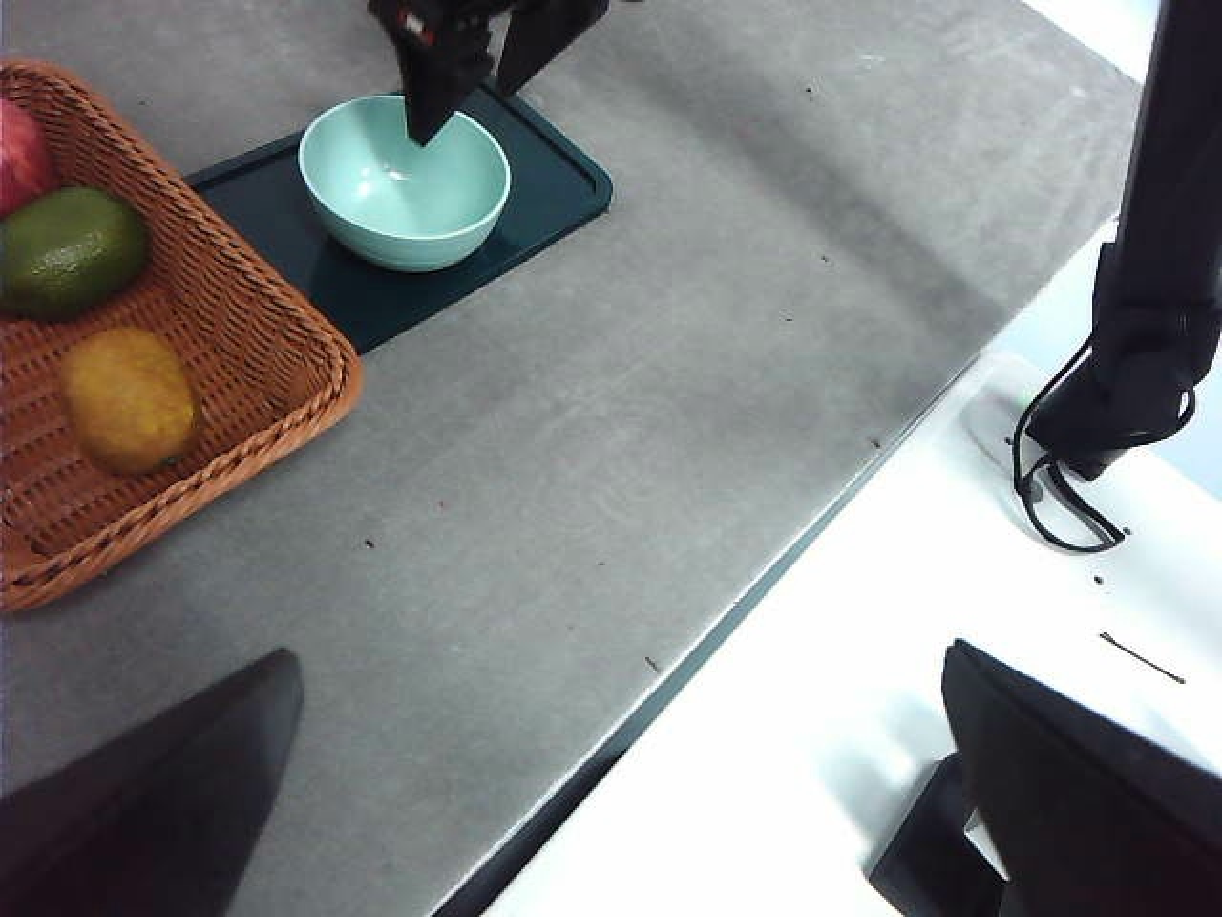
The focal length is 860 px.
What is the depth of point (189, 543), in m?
0.425
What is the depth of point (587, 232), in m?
0.599
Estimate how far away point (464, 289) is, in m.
0.546
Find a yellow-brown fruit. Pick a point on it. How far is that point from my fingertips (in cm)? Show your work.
Where the fingertips would meet: at (632, 668), depth ≈ 12.3 cm
Yellow-brown fruit: at (126, 400), depth ≈ 39.5 cm
Ahead = object depth − fingertip depth = 39.5 − 12.3 = 27.2 cm
Right of the fingertips ≈ -22.7 cm
Down from the fingertips ≈ -5.7 cm
Distance = √(ahead² + right² + down²) = √(27.2² + (-22.7)² + (-5.7)²) = 35.9 cm
